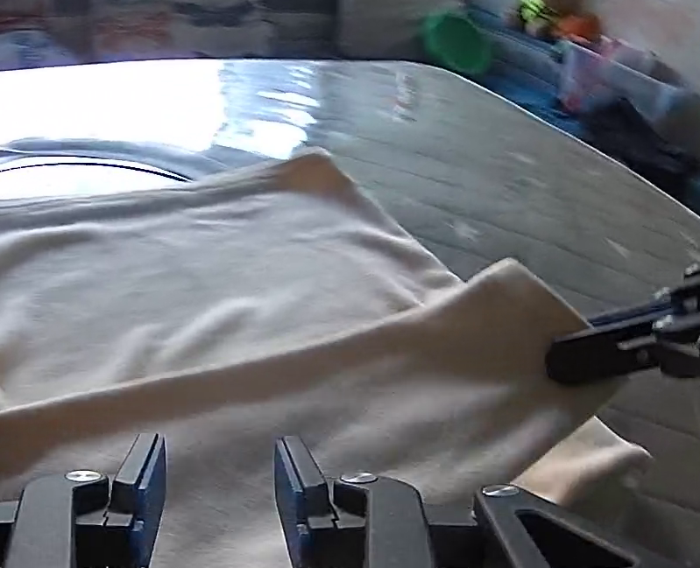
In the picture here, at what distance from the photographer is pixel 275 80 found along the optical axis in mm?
671

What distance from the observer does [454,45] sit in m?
2.24

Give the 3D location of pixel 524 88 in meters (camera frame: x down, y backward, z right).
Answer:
(-0.701, -2.262, 0.656)

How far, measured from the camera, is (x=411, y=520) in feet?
0.31

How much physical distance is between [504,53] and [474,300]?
92.17 inches

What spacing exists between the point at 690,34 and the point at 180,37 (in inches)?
68.88

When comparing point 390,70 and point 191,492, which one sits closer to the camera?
point 191,492

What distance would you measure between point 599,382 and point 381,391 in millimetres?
96

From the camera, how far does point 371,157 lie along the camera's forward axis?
0.53 meters

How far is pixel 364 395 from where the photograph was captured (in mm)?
249

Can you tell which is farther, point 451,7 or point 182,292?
point 451,7

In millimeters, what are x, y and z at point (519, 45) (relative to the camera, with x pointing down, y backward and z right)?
(-888, -2313, 672)

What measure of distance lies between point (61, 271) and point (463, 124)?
19.25 inches

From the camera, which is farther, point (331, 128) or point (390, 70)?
point (390, 70)

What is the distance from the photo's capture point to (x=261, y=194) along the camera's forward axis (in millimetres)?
426

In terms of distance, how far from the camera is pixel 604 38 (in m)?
2.05

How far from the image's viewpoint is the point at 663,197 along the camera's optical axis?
2.150 ft

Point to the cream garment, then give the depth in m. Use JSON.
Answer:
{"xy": [164, 309], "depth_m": 0.305}
